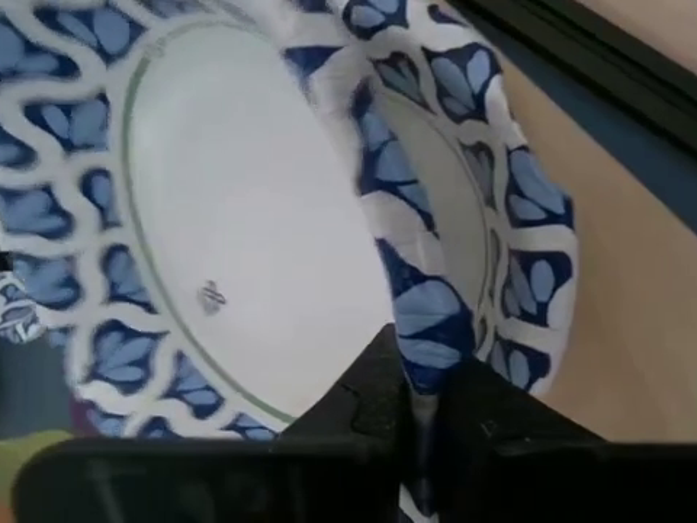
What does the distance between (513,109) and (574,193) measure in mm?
37

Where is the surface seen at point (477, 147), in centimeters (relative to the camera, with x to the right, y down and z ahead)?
(3.7, -3.3, 13.5)

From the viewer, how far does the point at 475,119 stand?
0.439 feet

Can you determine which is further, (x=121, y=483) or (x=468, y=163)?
(x=468, y=163)

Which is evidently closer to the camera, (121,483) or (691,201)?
(121,483)

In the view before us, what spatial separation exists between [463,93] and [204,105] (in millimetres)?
83

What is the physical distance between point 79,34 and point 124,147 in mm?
39

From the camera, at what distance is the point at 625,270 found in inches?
6.11

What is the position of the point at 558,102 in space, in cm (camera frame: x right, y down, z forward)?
(7.4, -5.6, 16.3)

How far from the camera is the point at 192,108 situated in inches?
6.24

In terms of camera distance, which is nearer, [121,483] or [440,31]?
[121,483]

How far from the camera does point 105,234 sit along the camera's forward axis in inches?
7.06

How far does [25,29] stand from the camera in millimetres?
145

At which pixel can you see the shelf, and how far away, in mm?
(667,291), 150 mm

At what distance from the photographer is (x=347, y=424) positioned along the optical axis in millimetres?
62

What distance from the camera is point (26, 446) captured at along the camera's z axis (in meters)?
0.366

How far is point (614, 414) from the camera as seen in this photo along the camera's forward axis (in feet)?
0.520

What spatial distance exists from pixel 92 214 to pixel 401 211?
143mm
